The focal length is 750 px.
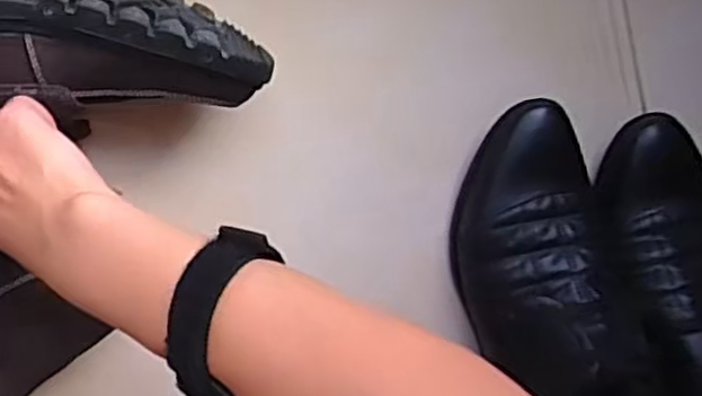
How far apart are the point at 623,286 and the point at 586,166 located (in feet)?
0.296

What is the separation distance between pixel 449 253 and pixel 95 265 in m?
0.341

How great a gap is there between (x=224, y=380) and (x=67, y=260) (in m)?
0.095

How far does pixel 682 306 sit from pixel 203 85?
1.216 ft

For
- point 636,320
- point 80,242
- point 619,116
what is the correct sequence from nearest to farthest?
point 80,242 → point 636,320 → point 619,116

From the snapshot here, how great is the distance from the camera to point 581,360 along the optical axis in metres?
0.566

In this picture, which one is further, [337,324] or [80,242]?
[80,242]

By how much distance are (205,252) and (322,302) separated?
0.187 ft

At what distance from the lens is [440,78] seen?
60.8 centimetres

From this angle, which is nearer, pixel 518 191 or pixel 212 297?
pixel 212 297

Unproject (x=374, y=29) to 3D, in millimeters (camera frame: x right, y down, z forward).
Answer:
(17, -136, 616)

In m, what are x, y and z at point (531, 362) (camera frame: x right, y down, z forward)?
(0.114, 0.108, 0.579)

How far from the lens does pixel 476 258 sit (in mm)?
597

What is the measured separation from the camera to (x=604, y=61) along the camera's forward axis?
2.093ft

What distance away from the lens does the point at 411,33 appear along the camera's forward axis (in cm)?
61.3

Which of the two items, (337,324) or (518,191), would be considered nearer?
(337,324)

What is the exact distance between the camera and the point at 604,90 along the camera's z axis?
2.104ft

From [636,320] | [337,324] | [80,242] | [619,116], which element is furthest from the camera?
[619,116]

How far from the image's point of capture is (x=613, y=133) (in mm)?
630

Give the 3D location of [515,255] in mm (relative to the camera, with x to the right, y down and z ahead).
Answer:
(108, 37, 584)

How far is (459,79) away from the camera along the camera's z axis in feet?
1.977

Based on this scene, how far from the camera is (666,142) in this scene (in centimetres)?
62.0

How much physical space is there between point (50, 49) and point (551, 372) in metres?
0.394
